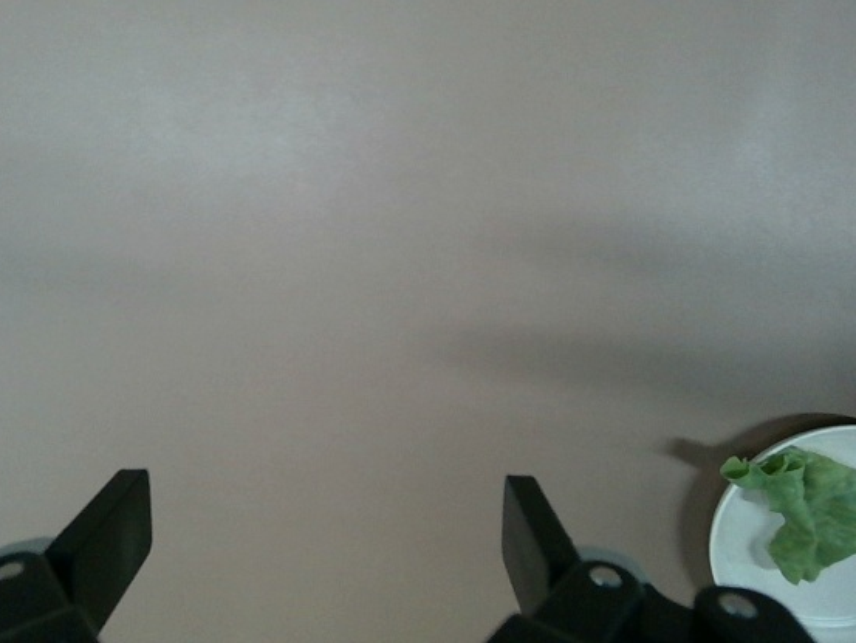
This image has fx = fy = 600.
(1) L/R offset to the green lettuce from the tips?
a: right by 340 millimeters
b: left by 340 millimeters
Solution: a
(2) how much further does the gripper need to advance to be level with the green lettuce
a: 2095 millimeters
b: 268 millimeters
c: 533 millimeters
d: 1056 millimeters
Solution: b
